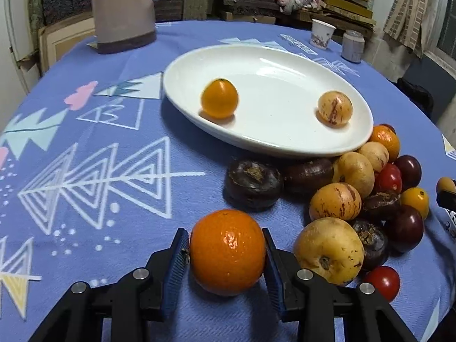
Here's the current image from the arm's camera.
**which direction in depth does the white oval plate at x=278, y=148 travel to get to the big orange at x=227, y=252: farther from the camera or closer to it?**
closer

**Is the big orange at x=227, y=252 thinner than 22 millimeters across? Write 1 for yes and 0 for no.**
0

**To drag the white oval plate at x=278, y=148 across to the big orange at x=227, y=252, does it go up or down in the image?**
down

